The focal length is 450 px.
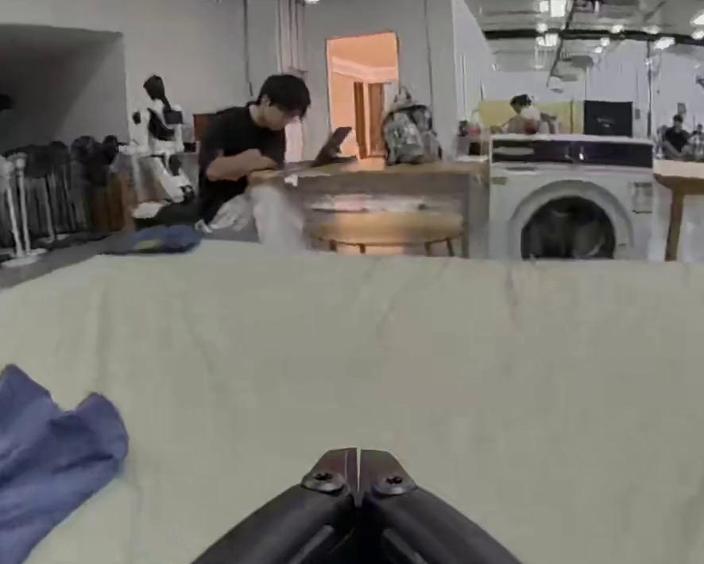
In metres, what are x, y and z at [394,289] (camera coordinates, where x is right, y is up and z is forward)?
(0.083, -0.016, 0.883)

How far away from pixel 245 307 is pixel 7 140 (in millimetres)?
6405

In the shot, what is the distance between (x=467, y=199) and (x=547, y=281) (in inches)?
36.26

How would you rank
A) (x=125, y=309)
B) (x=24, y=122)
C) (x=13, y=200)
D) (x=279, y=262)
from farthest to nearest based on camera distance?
(x=24, y=122)
(x=13, y=200)
(x=279, y=262)
(x=125, y=309)

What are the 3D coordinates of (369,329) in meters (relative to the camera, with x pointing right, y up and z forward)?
(0.028, -0.076, 0.714)

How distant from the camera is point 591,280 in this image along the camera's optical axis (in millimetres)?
853

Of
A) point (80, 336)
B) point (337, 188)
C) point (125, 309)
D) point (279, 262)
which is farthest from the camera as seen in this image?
point (337, 188)

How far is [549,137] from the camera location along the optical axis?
139.0cm

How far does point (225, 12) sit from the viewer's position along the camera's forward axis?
5.83 m

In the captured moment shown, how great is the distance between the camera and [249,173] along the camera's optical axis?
6.191ft

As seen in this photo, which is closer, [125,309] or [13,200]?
[125,309]

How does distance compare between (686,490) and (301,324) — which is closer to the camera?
(686,490)

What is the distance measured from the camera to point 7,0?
3000 millimetres

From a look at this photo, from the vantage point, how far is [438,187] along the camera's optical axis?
1722 millimetres

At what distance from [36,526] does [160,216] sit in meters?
3.81

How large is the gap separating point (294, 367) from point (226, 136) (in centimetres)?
155.5

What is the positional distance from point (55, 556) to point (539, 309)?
2.484 feet

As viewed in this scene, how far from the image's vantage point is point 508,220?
1529 mm

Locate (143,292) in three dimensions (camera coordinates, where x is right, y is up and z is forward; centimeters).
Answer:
(-44.2, -2.6, 89.5)

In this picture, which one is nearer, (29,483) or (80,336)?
(29,483)

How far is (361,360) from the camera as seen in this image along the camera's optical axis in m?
0.62

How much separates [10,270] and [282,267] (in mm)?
3815

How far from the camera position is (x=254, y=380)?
1.893ft
